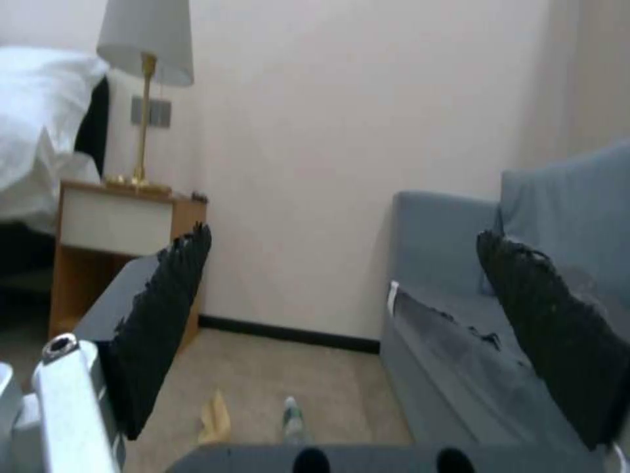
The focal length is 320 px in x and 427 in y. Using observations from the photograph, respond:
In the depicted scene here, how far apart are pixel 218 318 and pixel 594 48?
6.061ft

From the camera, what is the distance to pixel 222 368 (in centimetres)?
114.2

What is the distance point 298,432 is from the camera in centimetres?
79.6

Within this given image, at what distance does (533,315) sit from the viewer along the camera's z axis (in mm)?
97

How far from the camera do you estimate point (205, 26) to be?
145.1 cm

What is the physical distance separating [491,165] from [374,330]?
2.581 feet

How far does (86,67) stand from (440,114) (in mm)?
1555

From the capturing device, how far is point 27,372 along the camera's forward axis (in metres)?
0.95

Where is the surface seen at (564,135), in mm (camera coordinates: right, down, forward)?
(1151, -358, 1463)

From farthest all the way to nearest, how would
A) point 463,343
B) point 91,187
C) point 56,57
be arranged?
1. point 56,57
2. point 91,187
3. point 463,343

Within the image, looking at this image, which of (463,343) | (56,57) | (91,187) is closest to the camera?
(463,343)

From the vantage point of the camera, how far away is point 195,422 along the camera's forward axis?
2.782 ft

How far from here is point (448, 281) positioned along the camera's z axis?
4.205ft

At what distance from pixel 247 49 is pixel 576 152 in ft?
4.96

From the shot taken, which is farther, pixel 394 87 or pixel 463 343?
pixel 394 87

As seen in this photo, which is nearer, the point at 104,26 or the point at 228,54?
the point at 104,26

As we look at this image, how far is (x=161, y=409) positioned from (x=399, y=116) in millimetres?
1267

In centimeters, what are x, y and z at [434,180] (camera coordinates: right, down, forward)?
(55.1, -19.9, 147.0)

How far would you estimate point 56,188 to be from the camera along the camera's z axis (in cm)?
101.3

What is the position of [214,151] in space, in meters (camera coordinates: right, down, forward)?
(-0.467, -0.301, 1.470)

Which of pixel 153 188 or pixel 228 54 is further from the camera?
pixel 228 54

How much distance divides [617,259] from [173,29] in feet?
4.84

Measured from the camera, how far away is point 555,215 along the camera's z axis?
106.0 centimetres
